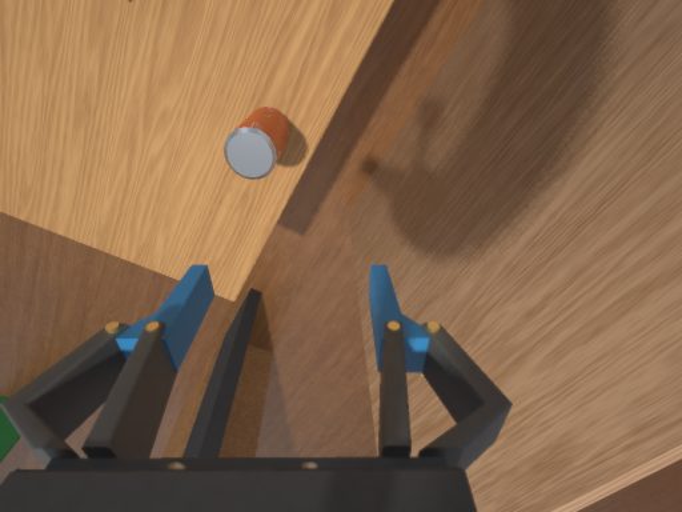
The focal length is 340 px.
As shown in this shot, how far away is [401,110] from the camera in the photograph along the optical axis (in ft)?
3.602

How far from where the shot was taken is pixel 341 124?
3.659 feet

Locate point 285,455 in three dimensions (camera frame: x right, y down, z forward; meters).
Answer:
(-0.358, 1.290, 2.185)

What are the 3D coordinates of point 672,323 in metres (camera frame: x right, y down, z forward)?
(0.268, 0.054, 0.272)

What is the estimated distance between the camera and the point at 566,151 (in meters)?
0.447

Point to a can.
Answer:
(256,143)

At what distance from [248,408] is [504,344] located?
1.246m

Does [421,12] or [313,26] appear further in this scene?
[421,12]

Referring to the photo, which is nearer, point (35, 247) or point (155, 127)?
point (155, 127)

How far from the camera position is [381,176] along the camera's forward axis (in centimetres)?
110.9

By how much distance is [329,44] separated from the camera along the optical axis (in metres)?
0.405

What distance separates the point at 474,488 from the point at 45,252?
1650 millimetres

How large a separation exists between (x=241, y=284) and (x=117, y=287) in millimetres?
1148

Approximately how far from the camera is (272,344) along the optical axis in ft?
5.402

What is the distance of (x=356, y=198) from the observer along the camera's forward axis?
4.117 feet

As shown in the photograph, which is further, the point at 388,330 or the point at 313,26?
the point at 313,26

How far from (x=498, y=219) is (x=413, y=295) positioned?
0.206 metres

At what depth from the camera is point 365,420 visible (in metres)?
2.011
